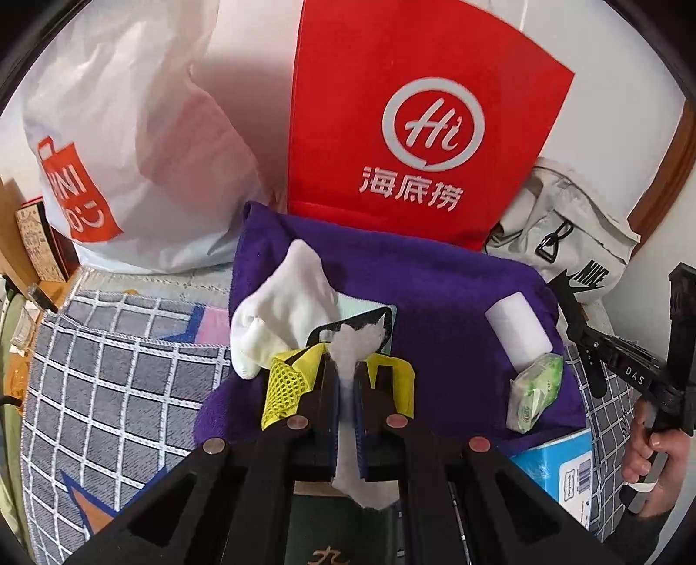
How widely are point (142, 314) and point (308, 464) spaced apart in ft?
0.739

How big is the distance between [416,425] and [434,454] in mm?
14

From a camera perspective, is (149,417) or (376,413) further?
(149,417)

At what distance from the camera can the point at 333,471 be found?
64mm

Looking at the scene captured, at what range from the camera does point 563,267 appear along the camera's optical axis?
0.267 m

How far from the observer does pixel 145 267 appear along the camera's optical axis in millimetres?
199

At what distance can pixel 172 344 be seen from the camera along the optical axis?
0.193 metres

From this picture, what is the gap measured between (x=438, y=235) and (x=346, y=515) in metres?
0.262

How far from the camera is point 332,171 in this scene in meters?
0.213

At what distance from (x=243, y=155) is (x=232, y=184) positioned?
0.029 metres

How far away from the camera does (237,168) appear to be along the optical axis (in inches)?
7.54

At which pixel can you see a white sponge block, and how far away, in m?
(518, 330), 0.233 m

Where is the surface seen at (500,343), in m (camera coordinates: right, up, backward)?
(0.170, -0.045, -0.253)

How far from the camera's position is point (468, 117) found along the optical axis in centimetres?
15.7

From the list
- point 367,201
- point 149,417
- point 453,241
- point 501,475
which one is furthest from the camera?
point 453,241

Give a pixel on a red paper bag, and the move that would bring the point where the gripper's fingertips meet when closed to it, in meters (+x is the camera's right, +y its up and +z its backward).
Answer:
(426, 131), offset (0.066, 0.170, -0.042)

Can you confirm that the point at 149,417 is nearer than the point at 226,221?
Yes

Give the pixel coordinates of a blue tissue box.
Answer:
(561, 470)

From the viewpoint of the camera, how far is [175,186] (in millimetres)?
142

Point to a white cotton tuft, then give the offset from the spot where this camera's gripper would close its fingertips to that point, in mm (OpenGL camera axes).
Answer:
(359,343), offset (8, 14, -2)

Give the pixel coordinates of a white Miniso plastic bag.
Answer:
[131,144]

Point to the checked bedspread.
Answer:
(109, 383)

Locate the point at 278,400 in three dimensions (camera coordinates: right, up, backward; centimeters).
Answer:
(-3.8, -5.7, -14.6)
